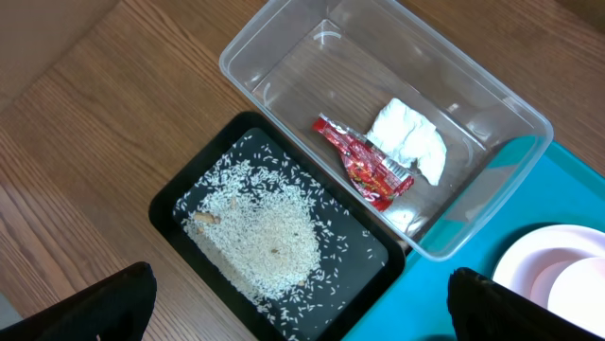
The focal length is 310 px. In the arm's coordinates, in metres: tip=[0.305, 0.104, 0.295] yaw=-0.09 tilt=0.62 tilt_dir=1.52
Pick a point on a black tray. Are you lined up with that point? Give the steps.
Black tray: pixel (369, 278)
Going straight down, the gripper lands at: (309, 237)
Gap right in the image: about 0.075 m
Gap up in the image: about -0.049 m
Image right, in the arm's axes = (cos(yaw), sin(yaw)) = (cos(-0.09), sin(-0.09)) = (0.996, -0.090)
Image up, in the arm's axes = (-sin(yaw), cos(yaw)) = (0.090, 0.996)
Move = gap right * image right + gap up * image up = 0.075 * (0.996, -0.090) + (-0.049) * (0.090, 0.996) = (0.070, -0.056) m
Target = tip + move = (0.305, 0.104) + (0.070, -0.056) = (0.375, 0.048) m
Distance to move = sqrt(0.070^2 + (-0.056)^2) = 0.090 m
Lined up (within 0.02 m)? 0.090 >= 0.02, so no
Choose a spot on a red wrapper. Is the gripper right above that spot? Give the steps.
Red wrapper: pixel (383, 180)
Going straight down, the gripper lands at: (309, 237)
Gap right in the image: about 0.087 m
Gap up in the image: about 0.068 m
Image right, in the arm's axes = (cos(yaw), sin(yaw)) = (cos(-0.09), sin(-0.09)) = (0.996, -0.090)
Image up, in the arm's axes = (-sin(yaw), cos(yaw)) = (0.090, 0.996)
Move = gap right * image right + gap up * image up = 0.087 * (0.996, -0.090) + 0.068 * (0.090, 0.996) = (0.093, 0.060) m
Target = tip + move = (0.305, 0.104) + (0.093, 0.060) = (0.398, 0.164) m
Distance to move = sqrt(0.093^2 + 0.060^2) = 0.111 m
Lined up (within 0.02 m)? 0.111 >= 0.02, so no
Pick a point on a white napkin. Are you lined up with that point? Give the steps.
White napkin: pixel (402, 134)
Going straight down, the gripper lands at: (309, 237)
Gap right in the image: about 0.112 m
Gap up in the image: about 0.126 m
Image right, in the arm's axes = (cos(yaw), sin(yaw)) = (cos(-0.09), sin(-0.09)) = (0.996, -0.090)
Image up, in the arm's axes = (-sin(yaw), cos(yaw)) = (0.090, 0.996)
Move = gap right * image right + gap up * image up = 0.112 * (0.996, -0.090) + 0.126 * (0.090, 0.996) = (0.123, 0.115) m
Target = tip + move = (0.305, 0.104) + (0.123, 0.115) = (0.428, 0.219) m
Distance to move = sqrt(0.123^2 + 0.115^2) = 0.168 m
Lined up (within 0.02 m)? 0.168 >= 0.02, so no
